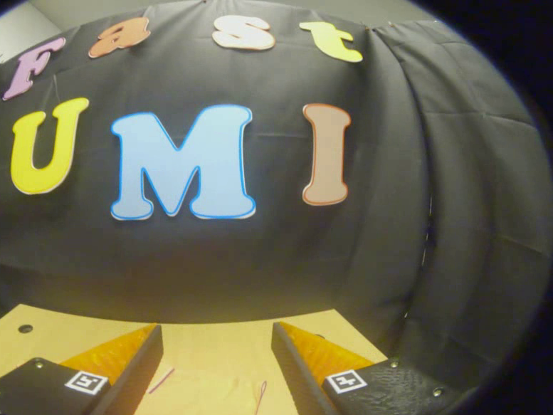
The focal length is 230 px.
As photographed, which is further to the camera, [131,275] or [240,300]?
[240,300]

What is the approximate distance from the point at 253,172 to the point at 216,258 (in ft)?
0.885

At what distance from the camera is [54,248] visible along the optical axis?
403mm

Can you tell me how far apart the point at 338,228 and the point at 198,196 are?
41.3 centimetres

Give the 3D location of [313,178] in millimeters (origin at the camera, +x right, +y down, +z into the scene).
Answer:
(105, -91, 623)

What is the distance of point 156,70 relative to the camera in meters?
0.497

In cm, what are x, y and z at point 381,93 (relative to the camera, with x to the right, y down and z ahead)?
(41.3, -46.7, 67.4)

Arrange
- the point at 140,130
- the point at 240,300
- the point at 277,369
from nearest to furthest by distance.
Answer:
the point at 277,369 → the point at 140,130 → the point at 240,300

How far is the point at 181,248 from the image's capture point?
0.534 metres

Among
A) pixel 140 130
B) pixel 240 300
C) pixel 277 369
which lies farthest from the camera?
pixel 240 300

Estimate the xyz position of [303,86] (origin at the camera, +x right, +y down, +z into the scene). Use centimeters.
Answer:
(10.8, -41.8, 61.1)

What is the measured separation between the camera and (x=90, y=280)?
0.449m

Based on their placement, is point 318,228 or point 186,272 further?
point 318,228

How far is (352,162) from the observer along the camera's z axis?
66.1 cm

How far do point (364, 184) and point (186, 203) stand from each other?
1.724 feet

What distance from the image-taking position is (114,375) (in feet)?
0.171

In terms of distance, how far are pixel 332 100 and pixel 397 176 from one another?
0.339m

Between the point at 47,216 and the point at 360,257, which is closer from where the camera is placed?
the point at 47,216

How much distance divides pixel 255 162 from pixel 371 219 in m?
0.407

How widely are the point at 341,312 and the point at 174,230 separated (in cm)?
61.8

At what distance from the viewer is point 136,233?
0.492 meters

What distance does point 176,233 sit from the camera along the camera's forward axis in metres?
0.526

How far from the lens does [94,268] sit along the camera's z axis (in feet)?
1.486
